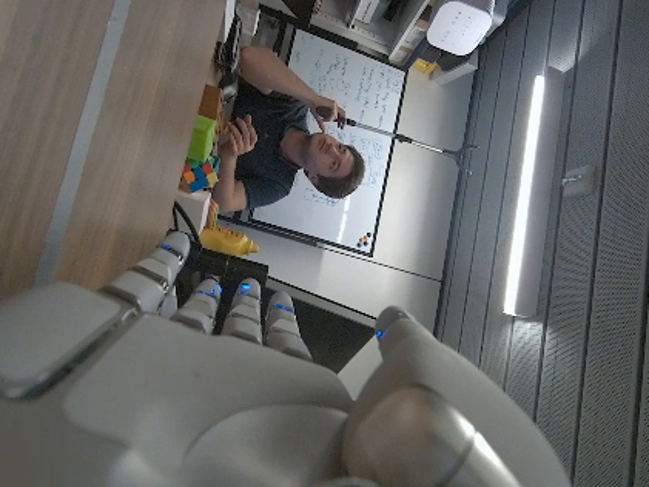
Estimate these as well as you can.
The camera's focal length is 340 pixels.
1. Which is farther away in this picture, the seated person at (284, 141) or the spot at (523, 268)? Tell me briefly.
I'd go with the spot at (523, 268).
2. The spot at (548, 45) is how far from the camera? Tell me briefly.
Roughly 2.19 m from the viewpoint.
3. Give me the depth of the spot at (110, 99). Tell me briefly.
That's 0.22 m.
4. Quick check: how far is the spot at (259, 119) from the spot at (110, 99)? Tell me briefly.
roughly 1.18 m
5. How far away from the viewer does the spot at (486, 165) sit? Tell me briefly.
Maybe 2.47 m.
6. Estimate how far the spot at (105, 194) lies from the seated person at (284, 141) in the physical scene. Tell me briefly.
My estimate is 1.19 m.
